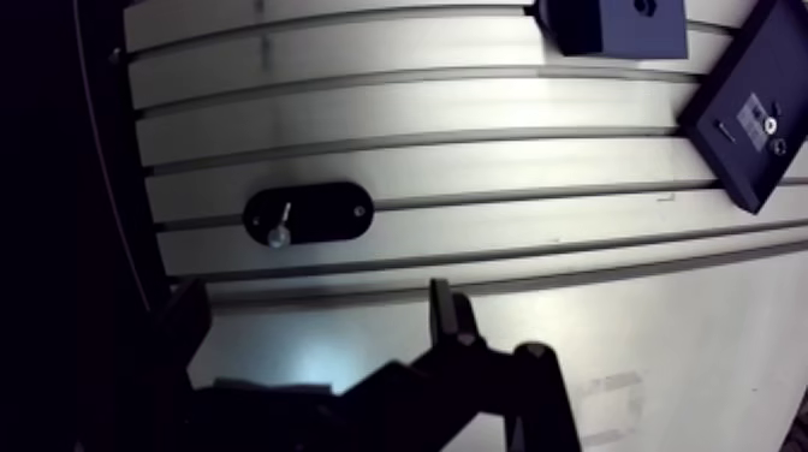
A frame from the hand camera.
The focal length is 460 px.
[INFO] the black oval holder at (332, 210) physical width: 1.7 in.
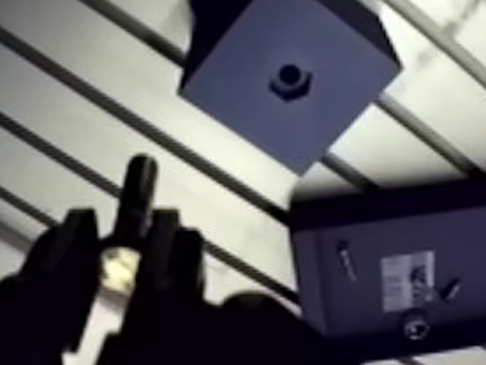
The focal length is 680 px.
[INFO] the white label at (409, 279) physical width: 1.4 in.
